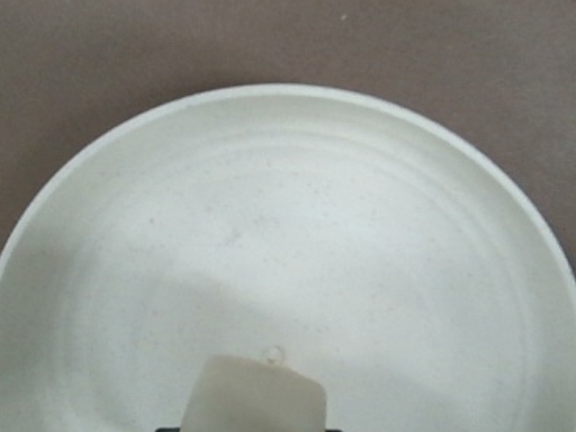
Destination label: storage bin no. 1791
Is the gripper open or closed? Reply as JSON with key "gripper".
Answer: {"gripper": "closed around an object"}
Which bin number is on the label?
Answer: The label says bin number 1791.
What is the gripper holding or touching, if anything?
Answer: A pale, cream-coloured blocky object
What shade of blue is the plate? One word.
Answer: White
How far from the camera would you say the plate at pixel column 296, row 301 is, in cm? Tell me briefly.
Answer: It's 20.2cm away.
